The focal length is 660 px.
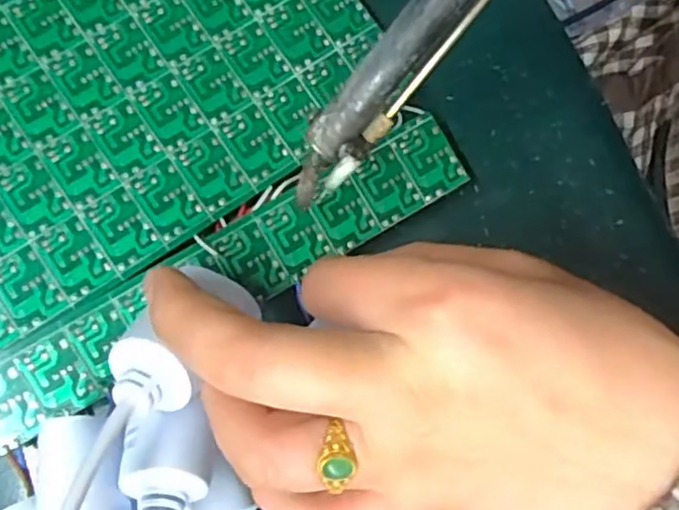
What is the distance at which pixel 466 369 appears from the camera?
157mm

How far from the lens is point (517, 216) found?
0.260m

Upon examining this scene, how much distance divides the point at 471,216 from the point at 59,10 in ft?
0.573

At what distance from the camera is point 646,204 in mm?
260

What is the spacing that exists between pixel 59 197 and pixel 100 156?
20mm

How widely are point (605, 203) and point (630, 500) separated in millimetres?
130

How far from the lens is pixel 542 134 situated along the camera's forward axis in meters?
0.266

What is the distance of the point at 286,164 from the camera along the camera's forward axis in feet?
0.812

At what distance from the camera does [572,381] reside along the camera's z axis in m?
0.161

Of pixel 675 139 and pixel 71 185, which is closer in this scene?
pixel 71 185

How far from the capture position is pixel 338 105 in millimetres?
196

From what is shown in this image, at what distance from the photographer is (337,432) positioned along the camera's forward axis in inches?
6.41

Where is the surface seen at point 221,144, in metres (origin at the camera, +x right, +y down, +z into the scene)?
(-0.044, -0.041, 0.247)

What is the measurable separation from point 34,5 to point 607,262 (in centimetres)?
23.9

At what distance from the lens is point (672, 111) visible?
13.29 inches

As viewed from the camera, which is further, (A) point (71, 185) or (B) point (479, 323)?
(A) point (71, 185)

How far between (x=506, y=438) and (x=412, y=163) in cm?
11.6

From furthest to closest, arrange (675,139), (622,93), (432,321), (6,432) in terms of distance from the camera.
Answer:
(622,93) > (675,139) > (6,432) > (432,321)

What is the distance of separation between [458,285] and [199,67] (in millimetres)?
144

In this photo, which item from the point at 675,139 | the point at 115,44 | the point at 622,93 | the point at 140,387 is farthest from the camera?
the point at 622,93

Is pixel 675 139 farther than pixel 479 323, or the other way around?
pixel 675 139

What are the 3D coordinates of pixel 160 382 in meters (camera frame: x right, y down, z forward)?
(-0.049, 0.035, 0.181)

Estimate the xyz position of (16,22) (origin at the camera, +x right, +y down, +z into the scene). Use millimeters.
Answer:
(-120, -86, 248)
